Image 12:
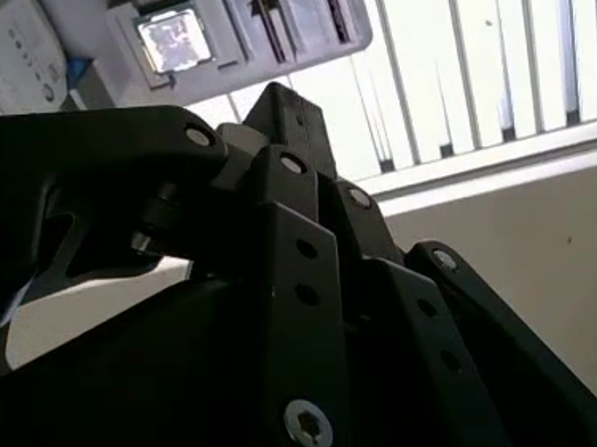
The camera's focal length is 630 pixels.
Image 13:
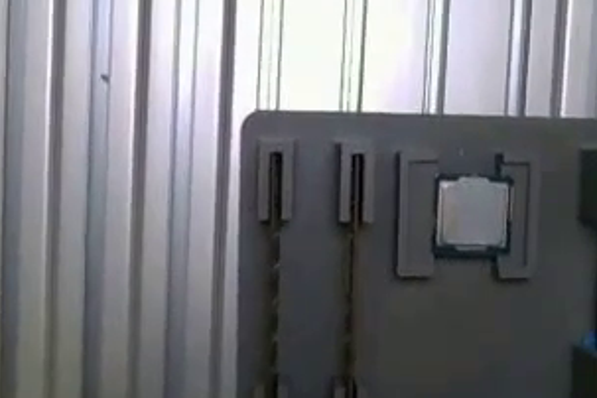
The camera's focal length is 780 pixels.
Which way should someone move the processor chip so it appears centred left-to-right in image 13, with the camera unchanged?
left
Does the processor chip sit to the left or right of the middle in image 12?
left
